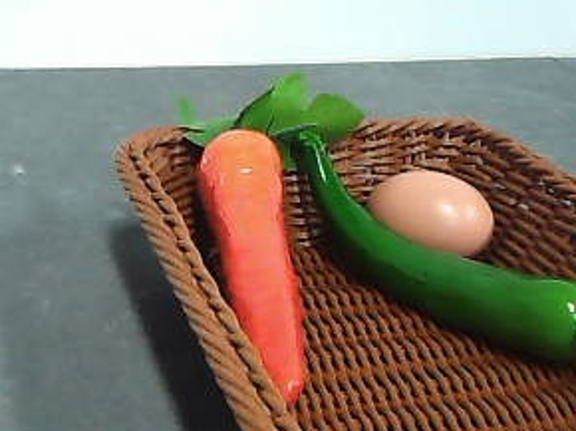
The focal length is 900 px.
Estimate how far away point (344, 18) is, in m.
0.765
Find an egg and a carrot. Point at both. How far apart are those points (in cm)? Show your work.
Egg: pixel (432, 207), depth ≈ 41.8 cm
Carrot: pixel (239, 177), depth ≈ 39.6 cm
Difference across the image ≈ 9.1 cm
Depth difference = 41.8 - 39.6 = 2.2 cm
Straight-line distance = √(difference across the image² + depth difference²) = √(9.1² + 2.2²) = 9.4 cm
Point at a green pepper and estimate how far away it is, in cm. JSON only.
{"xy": [543, 316], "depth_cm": 34.8}
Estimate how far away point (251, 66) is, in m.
0.759
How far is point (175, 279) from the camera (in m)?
0.319
